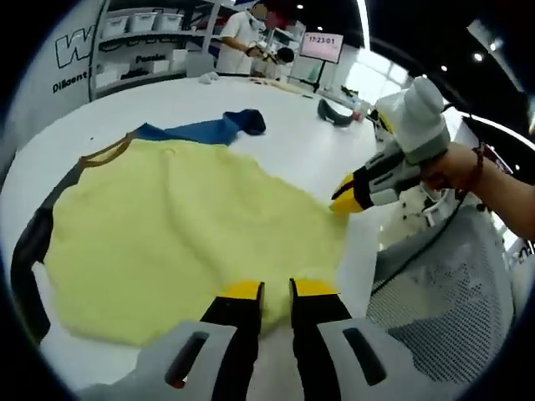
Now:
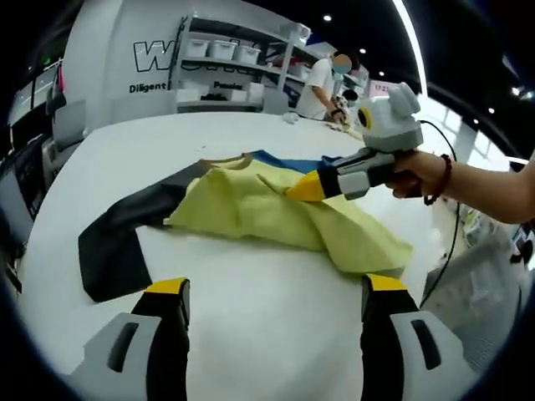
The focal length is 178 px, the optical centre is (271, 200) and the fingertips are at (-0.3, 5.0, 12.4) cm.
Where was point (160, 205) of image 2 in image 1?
[38, 238]
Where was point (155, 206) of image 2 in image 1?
[36, 239]
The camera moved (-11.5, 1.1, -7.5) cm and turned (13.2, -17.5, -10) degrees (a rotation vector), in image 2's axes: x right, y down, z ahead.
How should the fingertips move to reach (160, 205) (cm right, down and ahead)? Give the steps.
In image 1: (38, 238)
Lens distortion: too large to triangulate
Estimated depth ~ 21.4 cm
Right of the camera ~ -15.6 cm
Down from the camera ~ 0.8 cm
From the fingertips = (right, down, depth) - fingertips = (-15.6, 0.8, 21.4) - (-0.3, 5.0, 12.4) = (-15.3, -4.2, 9.0) cm
Would the fingertips close on that exact spot? no
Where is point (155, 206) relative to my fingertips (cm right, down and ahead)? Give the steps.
In image 1: (36, 239)
Lens distortion: too large to triangulate
Estimated depth ~ 21.1 cm
Right of the camera ~ -16.2 cm
Down from the camera ~ 0.9 cm
From the fingertips = (right, down, depth) - fingertips = (-16.2, 0.9, 21.1) - (-0.3, 5.0, 12.4) = (-15.9, -4.1, 8.7) cm
Would the fingertips close on that exact spot? no
